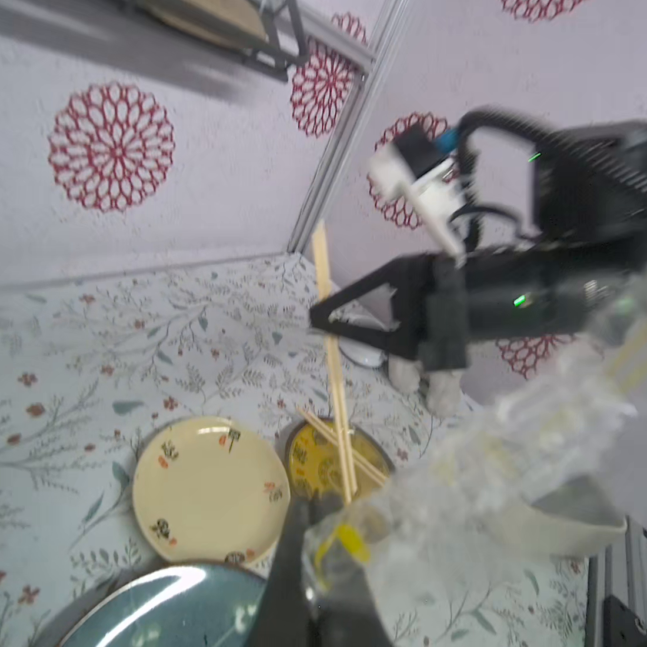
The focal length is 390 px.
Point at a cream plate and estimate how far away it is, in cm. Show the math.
Pixel: (208, 483)
Endpoints: (133, 486), (289, 492)
Size in pixels = √((289 − 133)² + (492 − 486)²) = 156 px
True size ≈ 15.0 cm
Distance from the camera = focal length × true size / size in pixels = 390 × 15.0 / 156 = 37.5 cm
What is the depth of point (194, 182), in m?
0.653
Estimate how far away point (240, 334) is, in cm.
59.3
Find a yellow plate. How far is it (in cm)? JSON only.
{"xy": [310, 454], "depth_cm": 47.4}
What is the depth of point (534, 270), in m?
0.231
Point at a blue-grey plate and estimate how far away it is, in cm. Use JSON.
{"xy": [193, 604], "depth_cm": 29.3}
